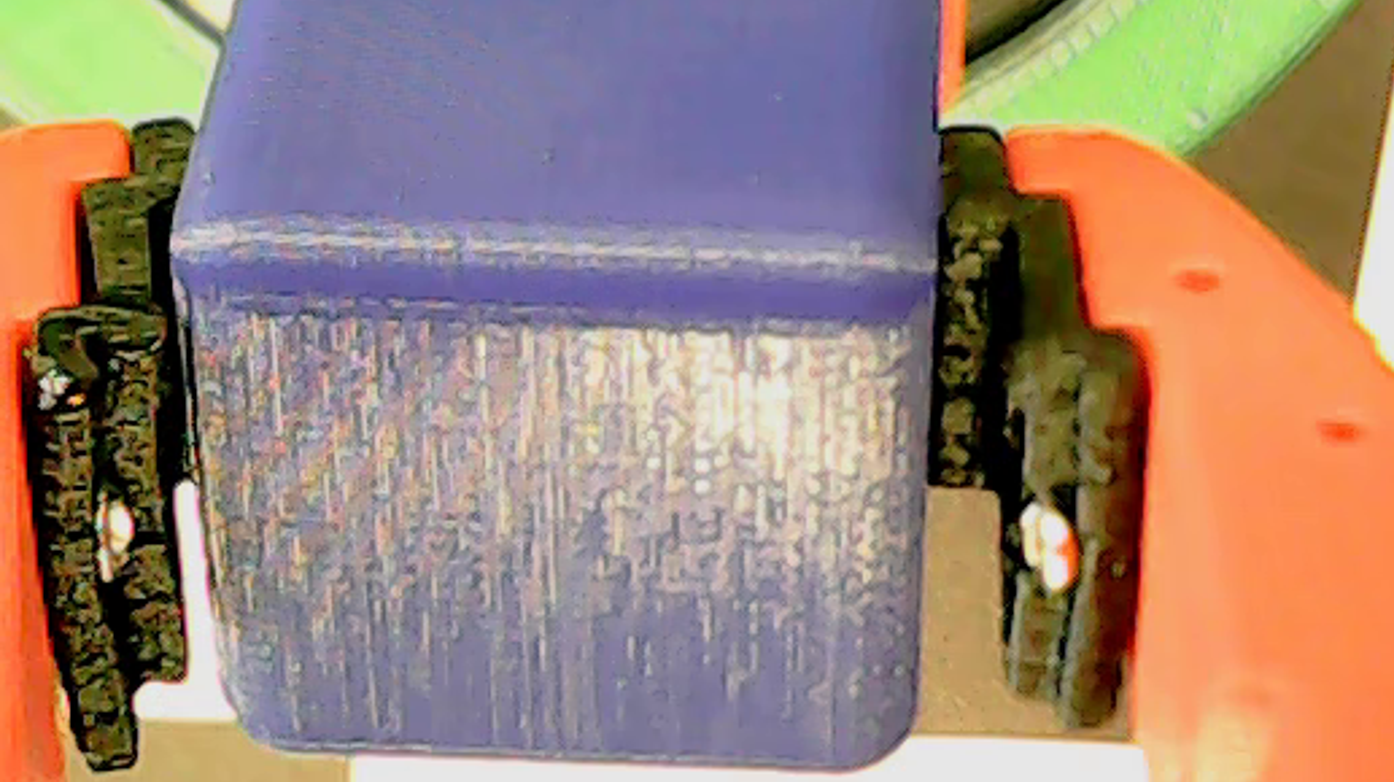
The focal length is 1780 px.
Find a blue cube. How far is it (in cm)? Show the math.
Location: (559, 214)
Opposite edges: (179, 297), (928, 325)
Span in the image = sqrt((928 - 179)**2 + (325 - 297)**2) = 750 px
Real span ~ 4.6 cm
Distance from the camera = focal length * real span / span in the image = 1780 * 4.6 / 750 = 10.9 cm
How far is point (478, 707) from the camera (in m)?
0.12
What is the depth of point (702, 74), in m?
0.12
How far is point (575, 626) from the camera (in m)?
0.11
